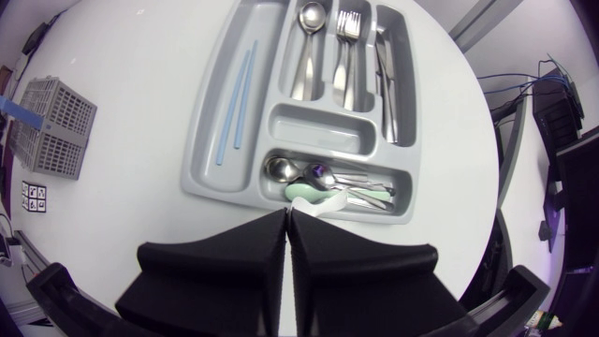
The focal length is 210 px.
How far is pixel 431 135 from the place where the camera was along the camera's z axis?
293 mm

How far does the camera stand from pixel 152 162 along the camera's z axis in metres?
0.254

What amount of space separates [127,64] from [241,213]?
34.6 cm

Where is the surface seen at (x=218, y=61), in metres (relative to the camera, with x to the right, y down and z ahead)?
(-0.093, -0.124, 0.243)

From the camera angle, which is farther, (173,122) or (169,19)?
(169,19)

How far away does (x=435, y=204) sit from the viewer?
0.271m

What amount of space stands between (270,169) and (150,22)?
0.402 m

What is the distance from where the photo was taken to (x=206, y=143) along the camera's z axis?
0.839 ft

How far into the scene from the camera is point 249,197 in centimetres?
22.4

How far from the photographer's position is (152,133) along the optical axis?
26.2 centimetres

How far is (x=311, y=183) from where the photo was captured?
0.792ft

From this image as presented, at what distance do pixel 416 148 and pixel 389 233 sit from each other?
12.0 cm

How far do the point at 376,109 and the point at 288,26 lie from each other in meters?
0.160

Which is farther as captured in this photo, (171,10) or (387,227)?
(171,10)

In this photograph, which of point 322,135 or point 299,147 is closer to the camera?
point 299,147

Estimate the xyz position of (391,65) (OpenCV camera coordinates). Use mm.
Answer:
(168, -153, 304)

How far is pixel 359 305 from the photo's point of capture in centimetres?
3.5
